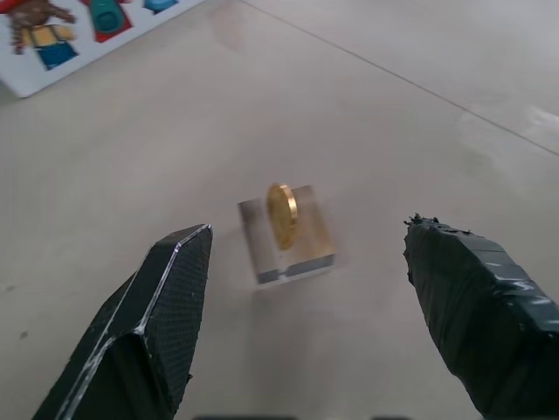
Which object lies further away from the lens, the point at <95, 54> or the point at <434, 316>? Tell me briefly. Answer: The point at <95, 54> is further.
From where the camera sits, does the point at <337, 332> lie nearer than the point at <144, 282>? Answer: no
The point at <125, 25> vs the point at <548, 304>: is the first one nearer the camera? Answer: no
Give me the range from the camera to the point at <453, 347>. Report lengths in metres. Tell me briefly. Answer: About 0.073 m.
